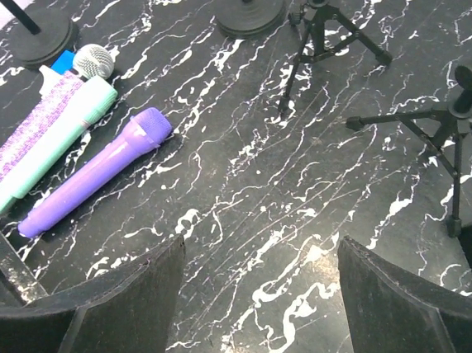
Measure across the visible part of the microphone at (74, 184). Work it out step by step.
Real size: about 23.4 cm
Endpoints: (18, 227), (164, 117)
Apparent size = sqrt((164 - 18)^2 + (227 - 117)^2) = 183 px
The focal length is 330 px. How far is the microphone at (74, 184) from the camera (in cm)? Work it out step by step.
Distance = focal length * real size / apparent size = 330 * 23.4 / 183 = 42.2 cm
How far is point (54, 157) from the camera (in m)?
0.448
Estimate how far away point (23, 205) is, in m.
0.452
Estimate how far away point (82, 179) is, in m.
0.410
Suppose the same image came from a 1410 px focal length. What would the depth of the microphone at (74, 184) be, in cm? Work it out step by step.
Distance = focal length * real size / apparent size = 1410 * 23.4 / 183 = 180.3 cm
